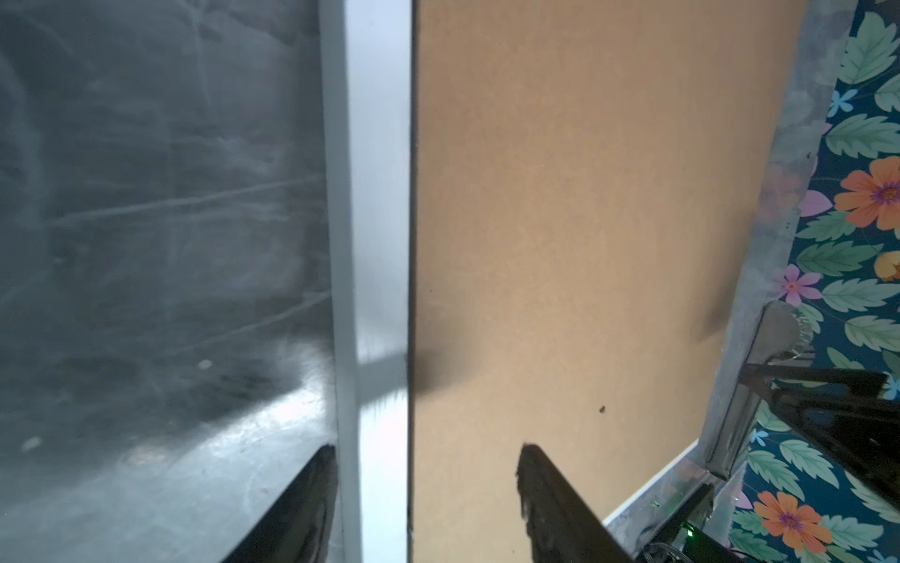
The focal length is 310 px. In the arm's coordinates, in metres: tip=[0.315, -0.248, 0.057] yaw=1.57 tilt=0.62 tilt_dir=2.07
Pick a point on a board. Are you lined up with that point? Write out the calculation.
Board: at (584, 219)
Spot straight below the gripper: (400, 430)
Error right in the picture ~ 0.080 m
Error up in the picture ~ 0.069 m
Picture right, in the arm's axes = (cos(yaw), sin(yaw)) = (cos(1.57), sin(1.57)) = (0.001, 1.000)
Picture up, in the arm's axes = (-sin(yaw), cos(yaw)) = (-1.000, 0.001)
Move = error right * picture right + error up * picture up = 0.080 * (0.001, 1.000) + 0.069 * (-1.000, 0.001) = (-0.069, 0.080) m
New position = tip + move = (0.315, -0.248) + (-0.069, 0.080) = (0.246, -0.168) m
Distance to move = sqrt((-0.069)**2 + 0.080**2) = 0.106 m
Lined up (within 0.02 m)? 0.106 >= 0.02, so no
